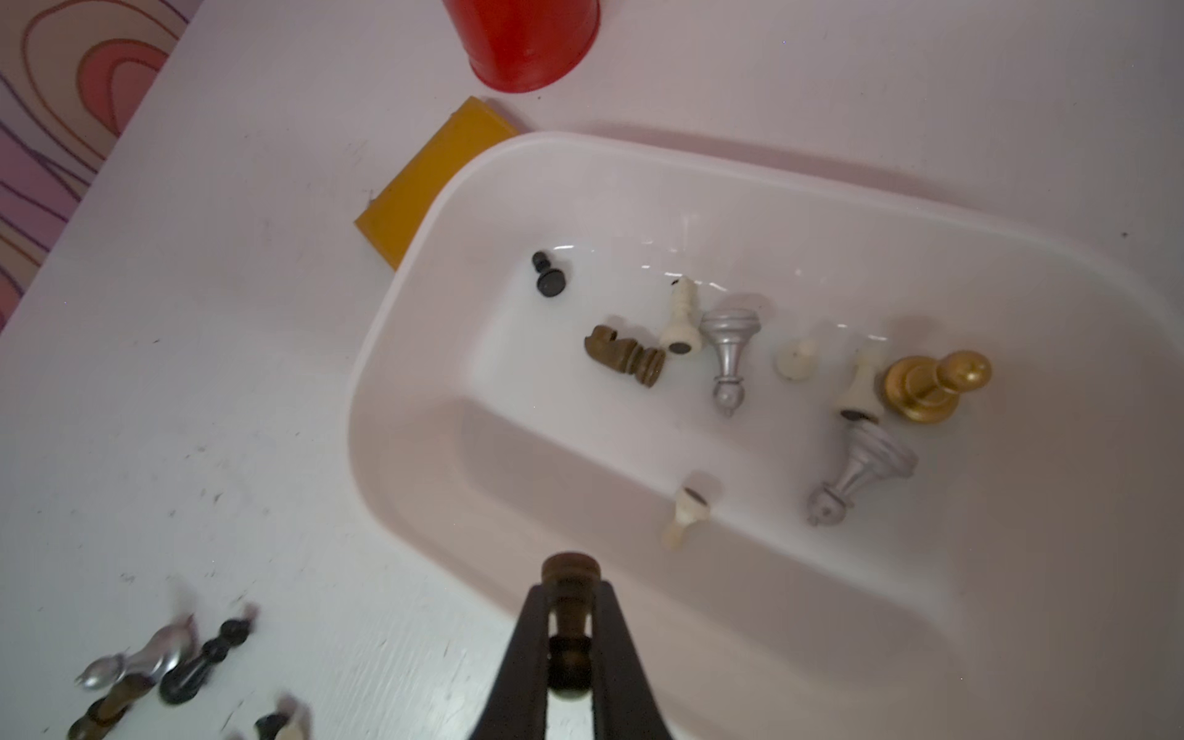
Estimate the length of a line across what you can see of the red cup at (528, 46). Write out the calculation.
Real size: about 8.0 cm
Edges: (464, 46), (590, 46)
Size in the image = 590 - 464 = 126 px
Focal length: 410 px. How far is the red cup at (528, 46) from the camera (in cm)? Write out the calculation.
Distance from the camera = focal length * real size / size in the image = 410 * 8.0 / 126 = 26.0 cm
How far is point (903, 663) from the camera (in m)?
0.154
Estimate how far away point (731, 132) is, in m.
0.227
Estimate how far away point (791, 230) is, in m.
0.166
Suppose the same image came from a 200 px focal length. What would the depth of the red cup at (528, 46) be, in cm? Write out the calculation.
Distance from the camera = focal length * real size / size in the image = 200 * 8.0 / 126 = 12.7 cm
